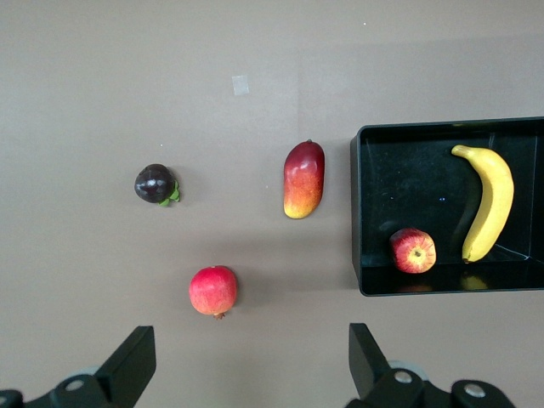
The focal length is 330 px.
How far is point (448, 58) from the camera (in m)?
0.512
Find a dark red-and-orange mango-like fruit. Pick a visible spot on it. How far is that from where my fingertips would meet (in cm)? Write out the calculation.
Where the fingertips would meet: pixel (253, 332), depth ~ 16.4 cm
Dark red-and-orange mango-like fruit: pixel (304, 161), depth ~ 48.7 cm
Forward = object depth - fingertip depth = 48.7 - 16.4 = 32.3 cm
Right of the fingertips ~ 5.5 cm
Down from the fingertips ~ -13.0 cm
Straight-line distance = sqrt(forward**2 + right**2 + down**2) = sqrt(32.3**2 + 5.5**2 + (-13.0)**2) = 35.2 cm
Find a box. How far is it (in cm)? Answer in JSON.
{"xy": [409, 180], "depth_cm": 54.4}
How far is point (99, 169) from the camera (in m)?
0.556
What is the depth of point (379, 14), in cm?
50.6
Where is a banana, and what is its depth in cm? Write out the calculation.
Location: (490, 166)
Edges: (480, 148), (491, 248)
Apparent span = sqrt((491 - 480)**2 + (248 - 148)**2) = 101 px
Real span ~ 16.0 cm
Depth = focal length * real span / apparent span = 330 * 16.0 / 101 = 52.3 cm
